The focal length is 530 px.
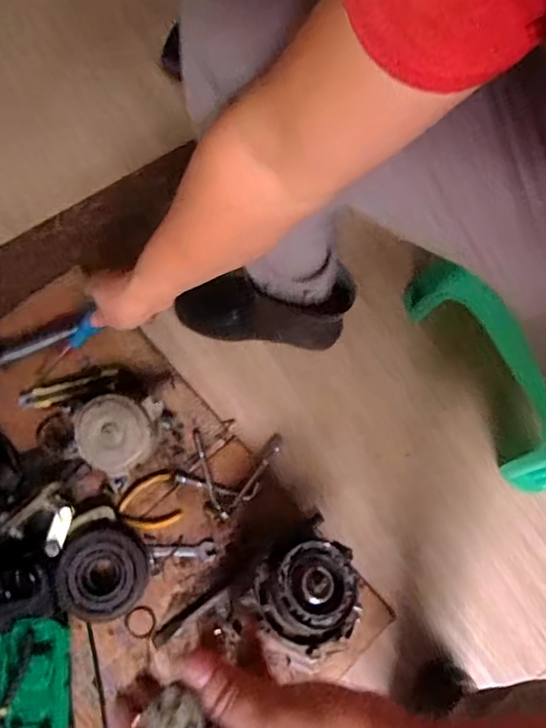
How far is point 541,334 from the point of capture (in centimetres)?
44.6

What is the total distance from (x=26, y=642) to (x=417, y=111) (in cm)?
72.7

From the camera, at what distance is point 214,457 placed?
752 mm

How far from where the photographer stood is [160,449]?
75.6cm

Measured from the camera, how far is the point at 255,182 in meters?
0.383

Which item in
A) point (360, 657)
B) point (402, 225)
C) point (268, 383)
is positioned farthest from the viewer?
point (268, 383)

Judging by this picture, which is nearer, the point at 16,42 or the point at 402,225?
the point at 402,225

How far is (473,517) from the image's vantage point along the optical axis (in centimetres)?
73.7

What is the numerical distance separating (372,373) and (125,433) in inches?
14.96

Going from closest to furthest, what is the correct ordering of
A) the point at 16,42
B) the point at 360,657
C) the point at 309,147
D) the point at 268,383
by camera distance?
the point at 309,147 < the point at 360,657 < the point at 268,383 < the point at 16,42

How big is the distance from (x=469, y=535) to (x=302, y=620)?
1.040 ft

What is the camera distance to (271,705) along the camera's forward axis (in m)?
0.232

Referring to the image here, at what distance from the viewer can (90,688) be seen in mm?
675

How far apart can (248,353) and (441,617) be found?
0.459 m

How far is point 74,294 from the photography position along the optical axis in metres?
0.822

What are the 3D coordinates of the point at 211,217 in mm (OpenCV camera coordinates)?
(-48, -115, 424)

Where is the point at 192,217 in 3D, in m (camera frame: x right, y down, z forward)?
(-0.065, -0.117, 0.436)

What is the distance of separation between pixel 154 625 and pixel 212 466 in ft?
0.723

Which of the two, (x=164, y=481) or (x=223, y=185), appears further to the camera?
(x=164, y=481)

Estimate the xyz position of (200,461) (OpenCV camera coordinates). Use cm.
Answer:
(-10.2, 13.9, 74.8)

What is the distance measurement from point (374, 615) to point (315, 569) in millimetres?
224

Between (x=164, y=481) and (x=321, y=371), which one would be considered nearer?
(x=164, y=481)

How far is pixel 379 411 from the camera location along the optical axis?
809mm
